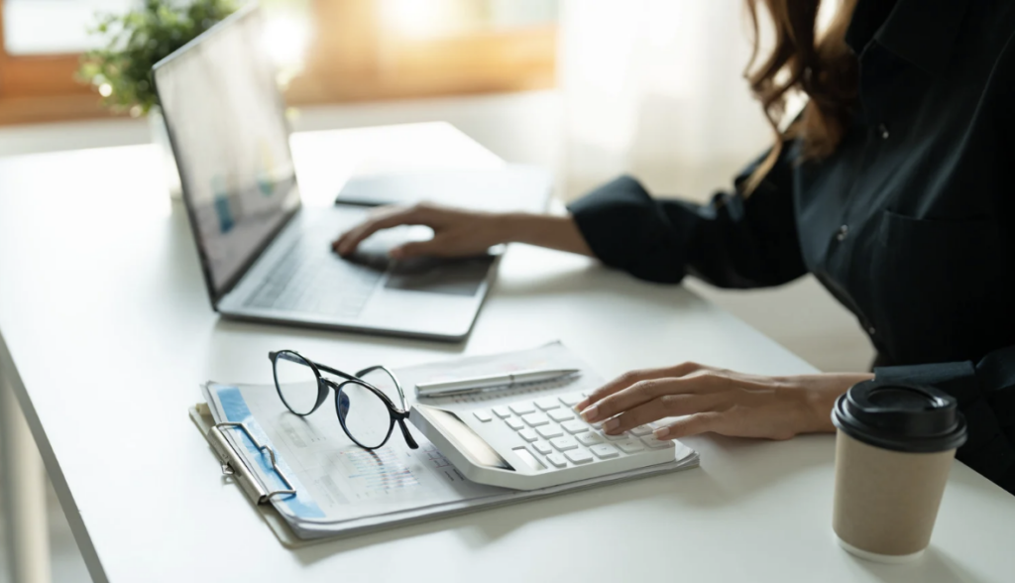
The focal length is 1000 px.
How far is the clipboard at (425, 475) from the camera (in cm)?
69.5
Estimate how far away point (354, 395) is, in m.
0.81
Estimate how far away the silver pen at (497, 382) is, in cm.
85.7
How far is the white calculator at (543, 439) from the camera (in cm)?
74.0
